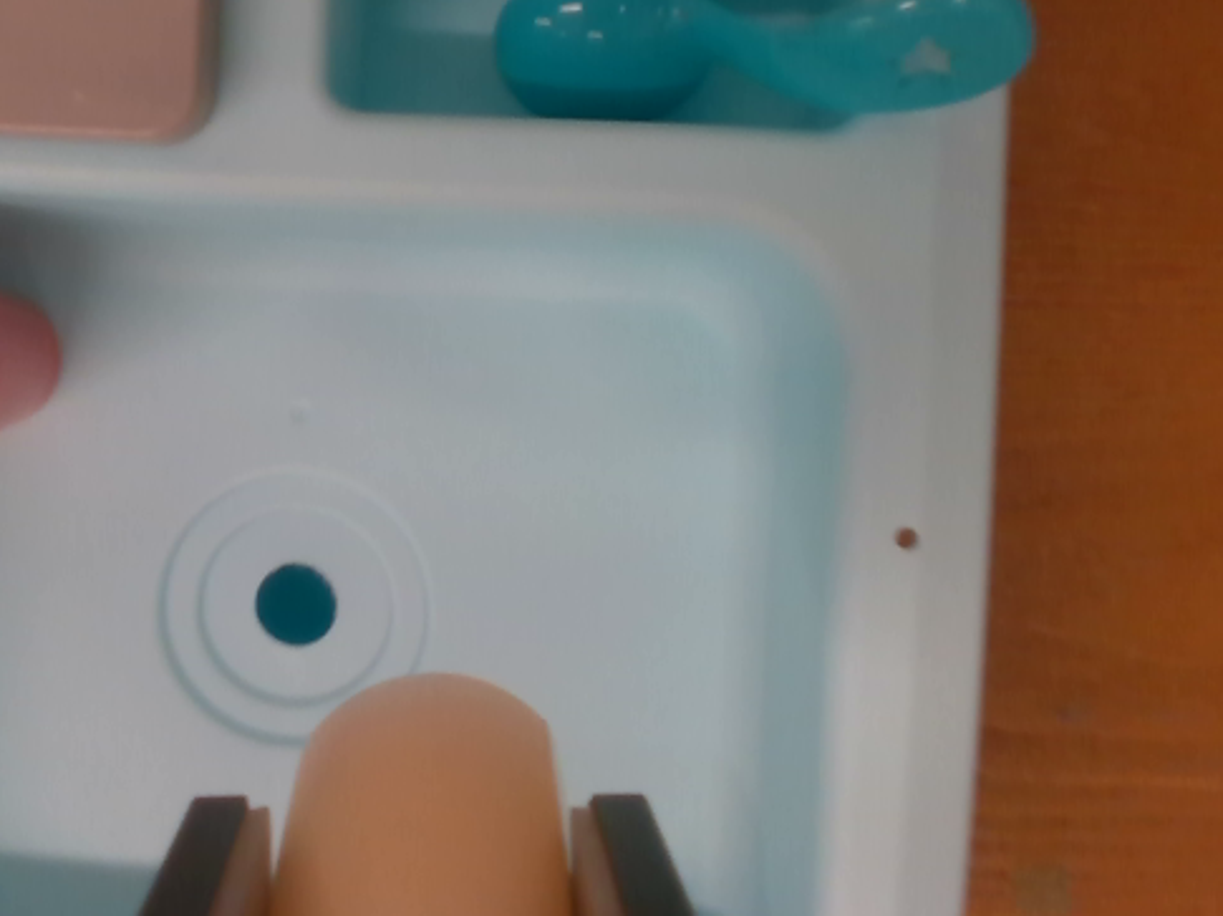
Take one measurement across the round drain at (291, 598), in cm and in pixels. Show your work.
Real size ~ 5.9 cm
Endpoints: (177, 670), (403, 528)
Size in the image = sqrt((403 - 177)**2 + (670 - 528)**2) = 267 px
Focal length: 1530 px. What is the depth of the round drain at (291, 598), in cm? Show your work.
Depth = focal length * real size / size in the image = 1530 * 5.9 / 267 = 33.8 cm
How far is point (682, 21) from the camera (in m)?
0.269
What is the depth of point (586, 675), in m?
0.332
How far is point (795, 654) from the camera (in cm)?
29.5
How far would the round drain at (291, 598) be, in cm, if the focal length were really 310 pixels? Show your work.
Depth = focal length * real size / size in the image = 310 * 5.9 / 267 = 6.9 cm
